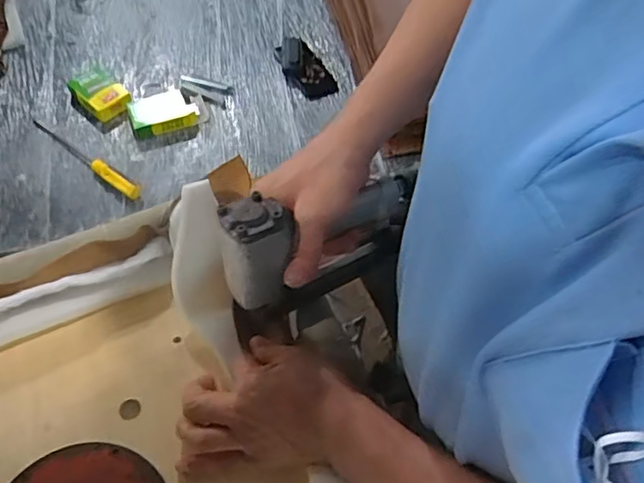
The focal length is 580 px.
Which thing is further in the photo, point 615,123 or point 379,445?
point 379,445

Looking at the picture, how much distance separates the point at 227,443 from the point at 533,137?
347 millimetres

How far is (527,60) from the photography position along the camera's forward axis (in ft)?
0.838

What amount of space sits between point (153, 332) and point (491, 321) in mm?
373

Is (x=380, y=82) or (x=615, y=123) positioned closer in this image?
(x=615, y=123)

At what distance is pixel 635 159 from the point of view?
207 millimetres

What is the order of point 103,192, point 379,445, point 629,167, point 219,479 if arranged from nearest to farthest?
point 629,167
point 379,445
point 219,479
point 103,192

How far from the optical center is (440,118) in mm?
316

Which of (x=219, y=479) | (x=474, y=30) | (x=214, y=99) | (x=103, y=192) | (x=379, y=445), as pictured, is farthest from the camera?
(x=214, y=99)

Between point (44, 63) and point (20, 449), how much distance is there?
39.93 inches

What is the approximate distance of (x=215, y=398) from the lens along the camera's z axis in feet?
1.564

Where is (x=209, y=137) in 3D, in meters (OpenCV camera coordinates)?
(-0.222, -0.205, 1.142)

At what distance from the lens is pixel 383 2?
1.042 m

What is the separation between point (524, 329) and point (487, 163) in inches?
3.14

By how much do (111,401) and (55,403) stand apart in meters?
0.047

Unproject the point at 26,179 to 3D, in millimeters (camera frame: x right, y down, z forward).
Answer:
(-542, -114, 1054)

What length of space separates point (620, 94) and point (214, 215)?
0.400 m

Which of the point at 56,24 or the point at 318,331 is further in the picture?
the point at 56,24

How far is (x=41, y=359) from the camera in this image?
1.755 feet

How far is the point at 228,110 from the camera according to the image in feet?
3.885

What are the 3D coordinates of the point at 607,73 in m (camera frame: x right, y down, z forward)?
(0.109, -0.064, 0.219)

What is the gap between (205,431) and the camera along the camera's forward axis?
1.541 ft

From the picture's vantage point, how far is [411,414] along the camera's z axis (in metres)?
0.445
